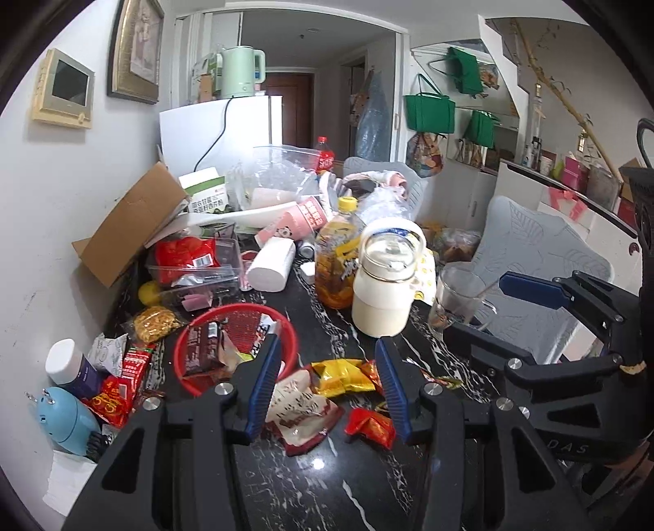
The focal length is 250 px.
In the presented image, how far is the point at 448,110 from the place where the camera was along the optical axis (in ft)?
5.001

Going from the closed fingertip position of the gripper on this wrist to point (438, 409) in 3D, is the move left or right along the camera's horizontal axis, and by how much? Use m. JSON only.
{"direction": "right", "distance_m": 0.036}

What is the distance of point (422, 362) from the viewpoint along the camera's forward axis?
368 mm

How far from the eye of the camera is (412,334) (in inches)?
16.47

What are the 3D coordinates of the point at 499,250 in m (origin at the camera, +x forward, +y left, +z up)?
(0.597, -0.502, 0.077)

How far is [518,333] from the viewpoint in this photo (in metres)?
0.523

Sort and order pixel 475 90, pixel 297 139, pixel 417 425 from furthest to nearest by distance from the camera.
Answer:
1. pixel 297 139
2. pixel 475 90
3. pixel 417 425

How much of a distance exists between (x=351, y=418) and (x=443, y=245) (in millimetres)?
1862

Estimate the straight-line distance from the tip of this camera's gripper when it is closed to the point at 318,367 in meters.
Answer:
0.235

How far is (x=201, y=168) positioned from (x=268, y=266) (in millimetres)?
683

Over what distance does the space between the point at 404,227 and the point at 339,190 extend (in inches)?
19.03

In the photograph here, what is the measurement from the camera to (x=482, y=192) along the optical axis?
5.500 ft

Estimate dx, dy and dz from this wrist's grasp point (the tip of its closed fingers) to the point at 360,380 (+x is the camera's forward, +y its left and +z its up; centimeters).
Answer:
(18.1, -4.7, -10.4)

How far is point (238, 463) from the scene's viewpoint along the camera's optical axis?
22.8 centimetres

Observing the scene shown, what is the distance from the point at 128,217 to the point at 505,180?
1.940m

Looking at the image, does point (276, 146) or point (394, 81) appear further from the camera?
point (394, 81)

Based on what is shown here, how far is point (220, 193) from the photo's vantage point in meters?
0.661

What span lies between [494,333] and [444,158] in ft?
6.490

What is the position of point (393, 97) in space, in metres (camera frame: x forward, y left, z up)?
(1.577, -0.543, 1.430)

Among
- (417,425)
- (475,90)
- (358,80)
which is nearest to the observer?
(417,425)

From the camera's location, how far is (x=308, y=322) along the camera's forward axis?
0.441m

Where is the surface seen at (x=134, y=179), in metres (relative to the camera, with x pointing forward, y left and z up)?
(0.639, 0.665, 0.338)

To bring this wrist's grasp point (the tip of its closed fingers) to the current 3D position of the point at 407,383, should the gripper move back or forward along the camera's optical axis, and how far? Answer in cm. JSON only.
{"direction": "back", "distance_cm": 4.9}

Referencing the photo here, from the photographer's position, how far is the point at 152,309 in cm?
40.8

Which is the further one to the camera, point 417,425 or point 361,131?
point 361,131

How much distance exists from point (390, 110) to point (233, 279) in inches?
77.59

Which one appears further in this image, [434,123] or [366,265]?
[434,123]
